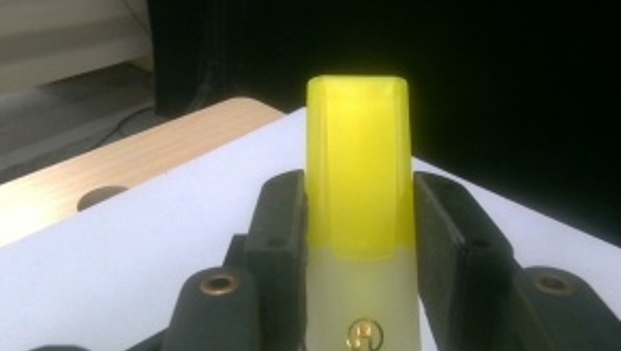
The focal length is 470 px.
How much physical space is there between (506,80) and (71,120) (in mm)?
1565

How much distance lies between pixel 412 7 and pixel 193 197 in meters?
0.68

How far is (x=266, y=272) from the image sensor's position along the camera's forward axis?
0.231ft

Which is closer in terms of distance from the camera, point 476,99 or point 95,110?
point 476,99

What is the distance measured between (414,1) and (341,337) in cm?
90.8

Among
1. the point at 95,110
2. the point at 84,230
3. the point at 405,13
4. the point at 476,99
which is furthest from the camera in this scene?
the point at 95,110

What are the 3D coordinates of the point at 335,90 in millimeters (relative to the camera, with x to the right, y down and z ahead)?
(5, -17, 92)

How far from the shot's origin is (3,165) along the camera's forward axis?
1.50 metres

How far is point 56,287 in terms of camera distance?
0.30m

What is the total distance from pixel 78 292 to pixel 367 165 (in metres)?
0.28

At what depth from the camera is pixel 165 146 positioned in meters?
0.49

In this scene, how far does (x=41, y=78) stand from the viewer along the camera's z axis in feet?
4.84

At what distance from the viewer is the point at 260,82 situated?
52.68 inches

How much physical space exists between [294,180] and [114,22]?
5.666 feet

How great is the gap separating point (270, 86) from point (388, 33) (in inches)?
17.63

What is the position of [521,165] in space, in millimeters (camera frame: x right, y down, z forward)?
(383, -17, 838)

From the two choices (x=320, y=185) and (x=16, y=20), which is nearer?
(x=320, y=185)

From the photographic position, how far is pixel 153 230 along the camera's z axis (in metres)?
0.36

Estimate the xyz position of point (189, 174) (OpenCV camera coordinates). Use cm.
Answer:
(-10.9, -0.1, 41.9)

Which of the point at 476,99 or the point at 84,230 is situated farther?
the point at 476,99

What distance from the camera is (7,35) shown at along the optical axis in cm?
134.0

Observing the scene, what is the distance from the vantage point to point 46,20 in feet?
4.63

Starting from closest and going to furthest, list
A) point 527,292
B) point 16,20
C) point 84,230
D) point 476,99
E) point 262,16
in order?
point 527,292
point 84,230
point 476,99
point 262,16
point 16,20
